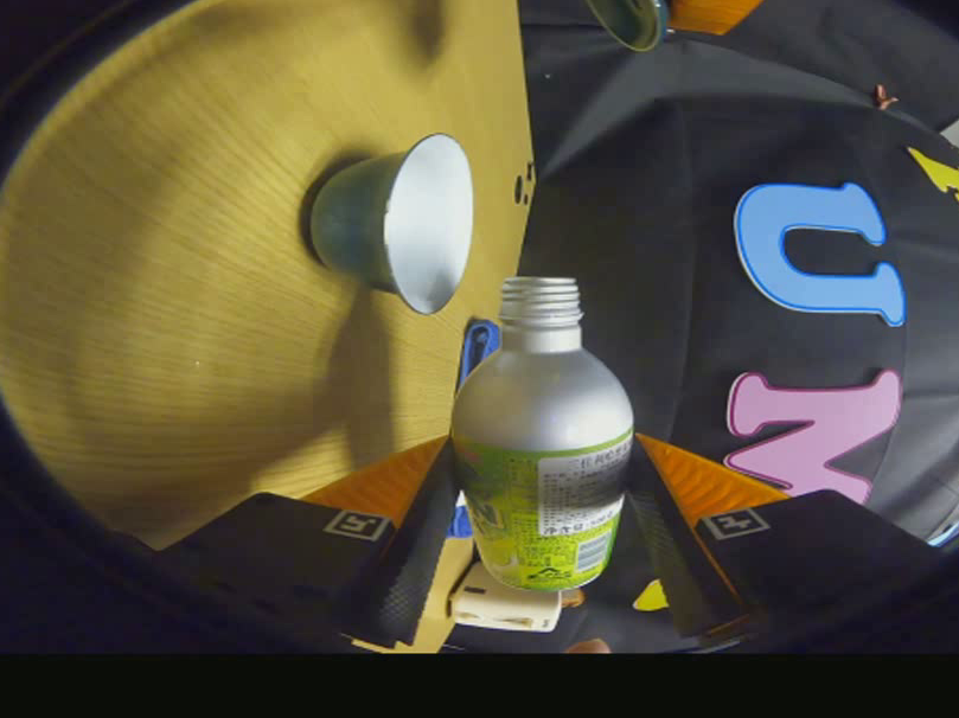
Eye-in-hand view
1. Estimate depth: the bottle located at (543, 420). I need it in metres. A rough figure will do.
Around 0.11 metres.
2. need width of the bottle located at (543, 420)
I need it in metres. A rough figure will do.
Around 0.06 metres.
